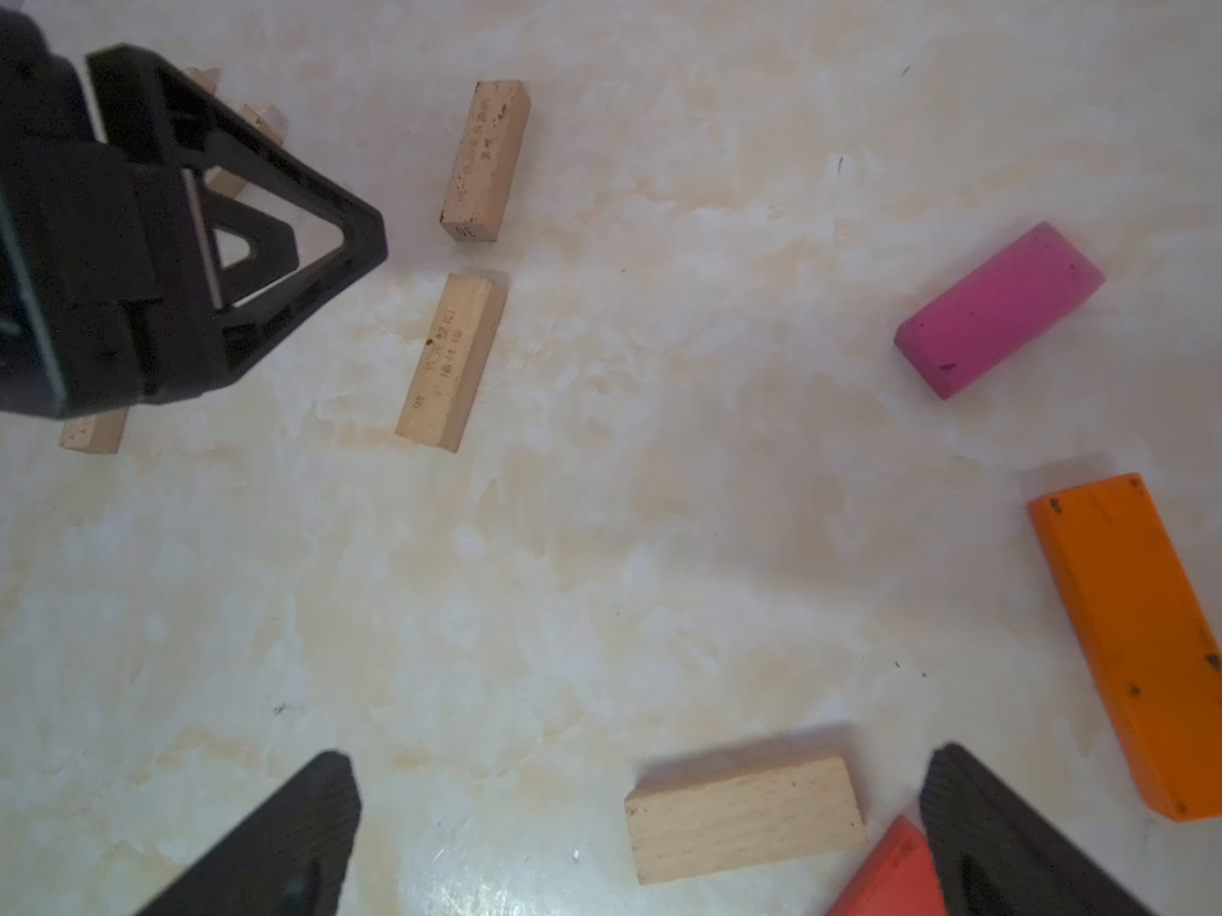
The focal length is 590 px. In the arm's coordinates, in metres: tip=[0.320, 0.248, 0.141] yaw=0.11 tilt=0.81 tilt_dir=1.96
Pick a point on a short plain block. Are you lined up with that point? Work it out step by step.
Short plain block: pixel (743, 815)
Spot straight below the gripper: (730, 711)
Offset right in the picture: about 0.004 m
Offset up in the picture: about -0.029 m
Picture right, in the arm's axes = (cos(yaw), sin(yaw)) = (cos(0.11), sin(0.11)) = (0.994, 0.110)
Picture up, in the arm's axes = (-sin(yaw), cos(yaw)) = (-0.110, 0.994)
Move = offset right * picture right + offset up * picture up = 0.004 * (0.994, 0.110) + (-0.029) * (-0.110, 0.994) = (0.007, -0.028) m
Target = tip + move = (0.320, 0.248) + (0.007, -0.028) = (0.327, 0.220) m
Length of the move = sqrt(0.007^2 + (-0.028)^2) = 0.029 m
Lined up (within 0.02 m)? 0.029 >= 0.02, so no
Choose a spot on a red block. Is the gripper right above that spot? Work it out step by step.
Red block: pixel (878, 912)
Spot straight below the gripper: (730, 711)
Offset right in the picture: about 0.043 m
Offset up in the picture: about -0.050 m
Picture right, in the arm's axes = (cos(yaw), sin(yaw)) = (cos(0.11), sin(0.11)) = (0.994, 0.110)
Picture up, in the arm's axes = (-sin(yaw), cos(yaw)) = (-0.110, 0.994)
Move = offset right * picture right + offset up * picture up = 0.043 * (0.994, 0.110) + (-0.050) * (-0.110, 0.994) = (0.048, -0.045) m
Target = tip + move = (0.320, 0.248) + (0.048, -0.045) = (0.368, 0.203) m
Length of the move = sqrt(0.048^2 + (-0.045)^2) = 0.066 m
Lined up (within 0.02 m)? 0.066 >= 0.02, so no
